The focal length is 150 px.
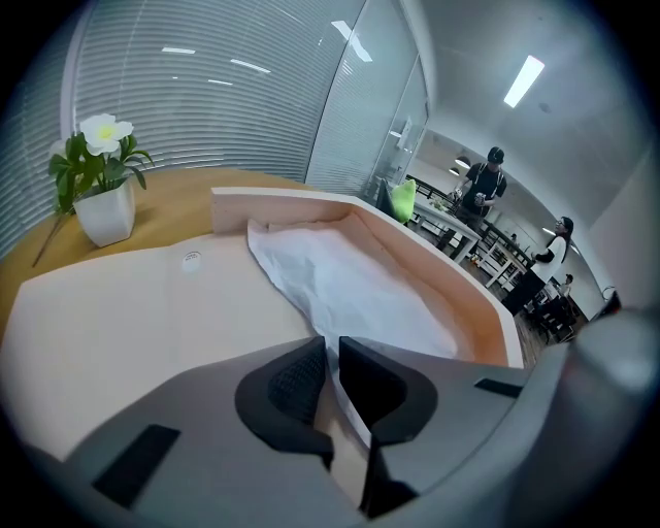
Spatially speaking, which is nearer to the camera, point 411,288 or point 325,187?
point 411,288

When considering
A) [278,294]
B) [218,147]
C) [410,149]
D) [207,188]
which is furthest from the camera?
[410,149]

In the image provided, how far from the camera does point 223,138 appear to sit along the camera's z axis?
47.6 cm

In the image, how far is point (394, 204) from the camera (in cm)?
75.2

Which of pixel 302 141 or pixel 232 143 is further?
pixel 302 141

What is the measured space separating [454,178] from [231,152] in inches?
320.85

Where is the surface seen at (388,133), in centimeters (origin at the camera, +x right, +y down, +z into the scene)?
(73.2, -158.7, 150.6)

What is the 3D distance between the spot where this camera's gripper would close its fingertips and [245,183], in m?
0.43

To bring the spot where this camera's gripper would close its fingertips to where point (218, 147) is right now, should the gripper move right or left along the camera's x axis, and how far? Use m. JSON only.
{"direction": "left", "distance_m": 0.475}

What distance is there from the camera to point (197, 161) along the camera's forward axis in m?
0.45

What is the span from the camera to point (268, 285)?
130 mm

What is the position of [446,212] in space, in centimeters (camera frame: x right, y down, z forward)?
(126.7, -54.0, 139.9)

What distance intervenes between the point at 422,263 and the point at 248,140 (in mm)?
848

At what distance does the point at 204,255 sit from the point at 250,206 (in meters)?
0.07

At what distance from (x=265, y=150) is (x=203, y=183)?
53.1cm

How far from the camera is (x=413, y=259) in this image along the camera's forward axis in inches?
7.50

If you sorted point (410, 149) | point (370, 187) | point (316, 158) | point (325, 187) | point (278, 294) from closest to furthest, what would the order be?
point (278, 294)
point (316, 158)
point (325, 187)
point (370, 187)
point (410, 149)

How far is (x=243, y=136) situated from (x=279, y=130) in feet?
0.68

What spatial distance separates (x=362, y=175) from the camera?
1.67 metres

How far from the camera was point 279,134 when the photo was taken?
66.5 cm

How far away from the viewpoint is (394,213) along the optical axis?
736 millimetres

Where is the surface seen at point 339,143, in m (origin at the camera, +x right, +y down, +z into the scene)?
(0.090, -0.945, 1.053)

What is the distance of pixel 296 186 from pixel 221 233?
36.0 cm

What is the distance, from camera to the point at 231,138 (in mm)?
503

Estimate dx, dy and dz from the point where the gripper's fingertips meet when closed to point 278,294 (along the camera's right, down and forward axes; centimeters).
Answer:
(-5.2, -2.6, 2.2)

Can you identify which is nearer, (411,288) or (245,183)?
(411,288)
